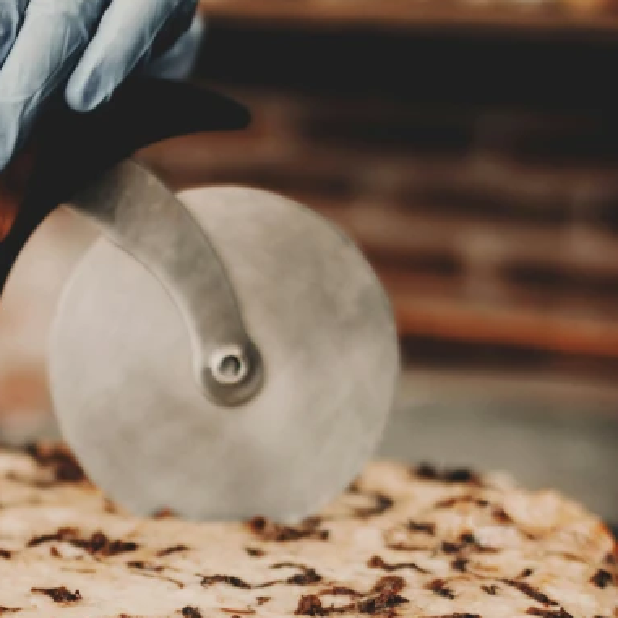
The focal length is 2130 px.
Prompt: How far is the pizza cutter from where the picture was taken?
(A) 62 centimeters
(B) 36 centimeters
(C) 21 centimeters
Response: A

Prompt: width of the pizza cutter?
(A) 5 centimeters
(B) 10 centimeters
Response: B

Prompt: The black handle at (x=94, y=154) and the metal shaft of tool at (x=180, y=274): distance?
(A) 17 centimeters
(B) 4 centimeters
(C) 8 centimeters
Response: B

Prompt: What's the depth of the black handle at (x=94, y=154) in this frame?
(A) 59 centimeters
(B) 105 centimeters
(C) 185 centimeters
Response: A

